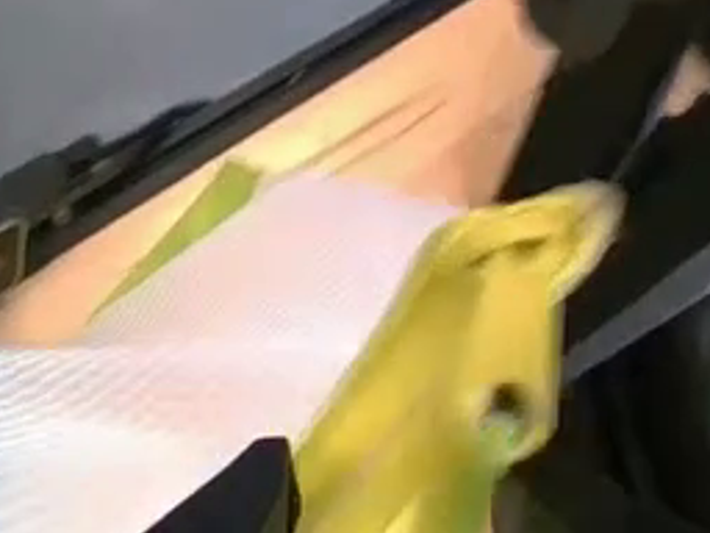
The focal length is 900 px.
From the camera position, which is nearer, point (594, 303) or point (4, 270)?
point (594, 303)

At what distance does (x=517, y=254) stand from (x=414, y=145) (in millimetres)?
310

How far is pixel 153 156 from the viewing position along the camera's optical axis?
0.35 m

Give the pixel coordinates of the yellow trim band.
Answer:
(439, 428)

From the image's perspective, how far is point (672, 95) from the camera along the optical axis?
0.367 feet

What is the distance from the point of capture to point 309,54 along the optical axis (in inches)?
15.78

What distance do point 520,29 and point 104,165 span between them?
23.9 centimetres

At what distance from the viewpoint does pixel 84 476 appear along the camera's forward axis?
23.7cm

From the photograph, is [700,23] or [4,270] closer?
[700,23]

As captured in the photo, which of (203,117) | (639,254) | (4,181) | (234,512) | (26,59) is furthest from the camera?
(26,59)

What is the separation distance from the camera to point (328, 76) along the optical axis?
40.0cm

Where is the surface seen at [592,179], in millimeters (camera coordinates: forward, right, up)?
(105, 27, 10)

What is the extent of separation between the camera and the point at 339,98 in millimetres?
394

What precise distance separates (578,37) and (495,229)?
0.03 m

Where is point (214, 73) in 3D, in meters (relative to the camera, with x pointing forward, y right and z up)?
(1.249, -0.194, 0.264)

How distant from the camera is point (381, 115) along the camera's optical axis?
40.0cm

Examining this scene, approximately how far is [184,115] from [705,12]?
0.27 meters

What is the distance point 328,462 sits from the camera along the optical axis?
0.10 meters
